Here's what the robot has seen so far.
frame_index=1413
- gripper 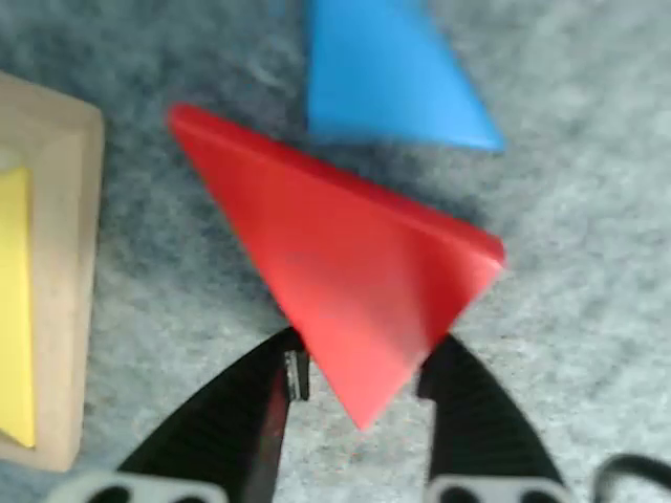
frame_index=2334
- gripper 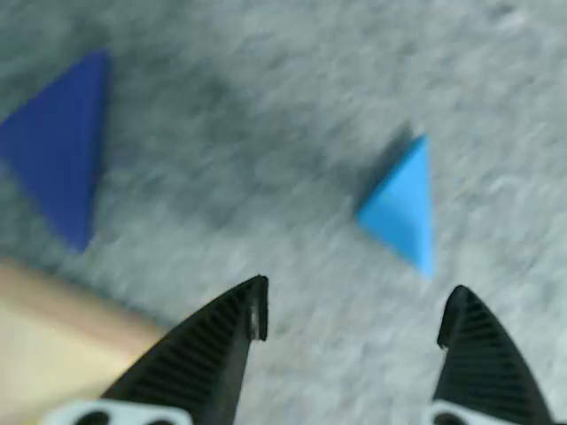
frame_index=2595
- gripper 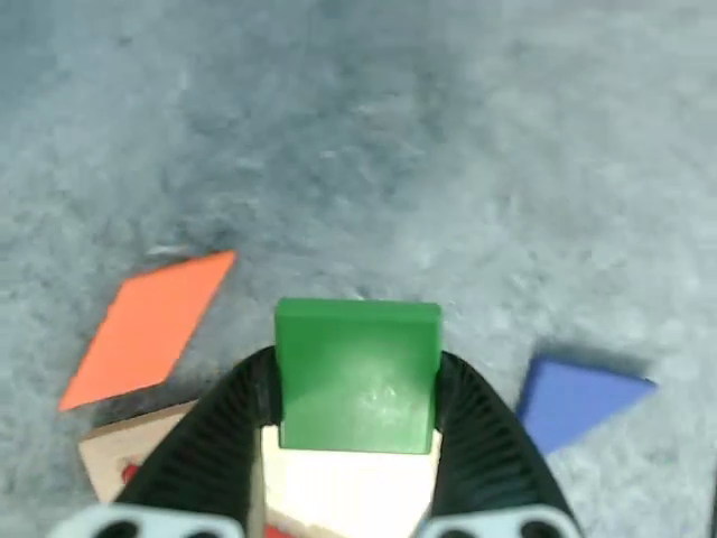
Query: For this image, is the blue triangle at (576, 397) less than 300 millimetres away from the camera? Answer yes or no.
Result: Yes.
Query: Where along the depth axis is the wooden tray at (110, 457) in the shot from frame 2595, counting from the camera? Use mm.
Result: 167 millimetres.
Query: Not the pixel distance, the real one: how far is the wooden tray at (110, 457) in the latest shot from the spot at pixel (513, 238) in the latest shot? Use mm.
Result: 155 millimetres.
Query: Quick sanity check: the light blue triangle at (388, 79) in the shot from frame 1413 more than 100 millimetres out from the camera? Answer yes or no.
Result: No.
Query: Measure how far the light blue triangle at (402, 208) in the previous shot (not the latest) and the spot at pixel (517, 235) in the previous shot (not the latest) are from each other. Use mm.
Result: 45 millimetres.
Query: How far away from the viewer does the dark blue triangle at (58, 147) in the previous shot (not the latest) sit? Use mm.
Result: 129 millimetres.
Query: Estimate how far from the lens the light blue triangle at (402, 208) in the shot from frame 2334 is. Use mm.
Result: 134 millimetres.
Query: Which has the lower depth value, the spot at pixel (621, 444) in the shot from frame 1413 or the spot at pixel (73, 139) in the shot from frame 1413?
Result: The spot at pixel (73, 139) in the shot from frame 1413.
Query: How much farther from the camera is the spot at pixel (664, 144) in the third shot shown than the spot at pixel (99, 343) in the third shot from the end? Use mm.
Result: 51 millimetres.
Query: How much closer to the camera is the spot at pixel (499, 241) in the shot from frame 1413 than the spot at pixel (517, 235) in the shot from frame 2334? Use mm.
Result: 46 millimetres.
